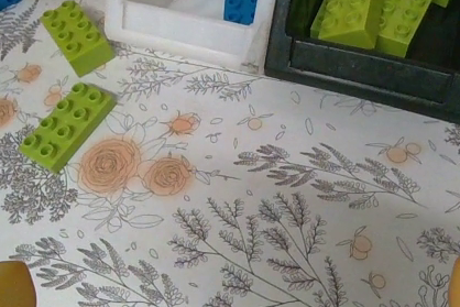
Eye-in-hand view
The length of the small green lego at (83, 109) is what? (in centimetres) Just the number. -> 6.2
